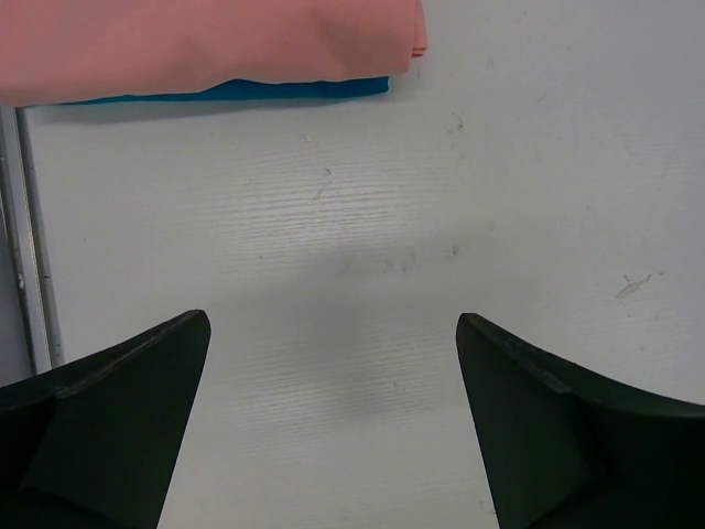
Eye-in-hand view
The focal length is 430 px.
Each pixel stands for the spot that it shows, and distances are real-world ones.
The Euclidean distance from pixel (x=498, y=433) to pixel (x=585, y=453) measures 1.6 inches.
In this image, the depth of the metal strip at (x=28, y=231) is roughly 11.6 inches.
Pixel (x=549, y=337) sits 12.0 inches from the camera.
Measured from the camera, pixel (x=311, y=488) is 12.0 inches away.
